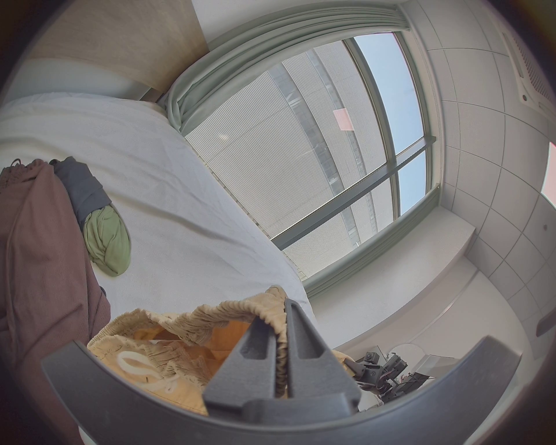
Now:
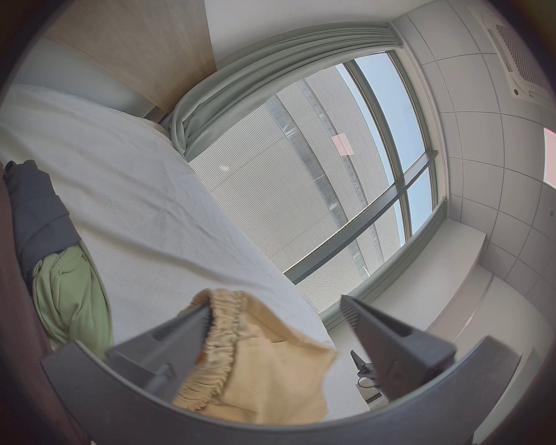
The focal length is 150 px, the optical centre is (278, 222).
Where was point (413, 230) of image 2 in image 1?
[402, 211]
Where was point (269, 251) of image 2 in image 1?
[259, 218]
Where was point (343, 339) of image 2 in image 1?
[325, 305]
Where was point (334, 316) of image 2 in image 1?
[319, 282]
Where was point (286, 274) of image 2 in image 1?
[277, 237]
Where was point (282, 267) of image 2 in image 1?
[271, 233]
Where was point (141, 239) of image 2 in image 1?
[148, 201]
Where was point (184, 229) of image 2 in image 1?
[179, 195]
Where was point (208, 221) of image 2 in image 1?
[200, 189]
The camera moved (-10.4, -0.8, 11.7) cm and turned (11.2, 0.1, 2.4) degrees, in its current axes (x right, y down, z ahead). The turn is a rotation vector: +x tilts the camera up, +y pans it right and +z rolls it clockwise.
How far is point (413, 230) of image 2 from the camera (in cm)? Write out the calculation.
In image 1: (402, 211)
Lens distortion: too large to triangulate
Depth ~ 171.9 cm
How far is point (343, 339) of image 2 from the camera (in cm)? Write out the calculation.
In image 1: (325, 305)
Lens distortion: too large to triangulate
Depth ~ 150.4 cm
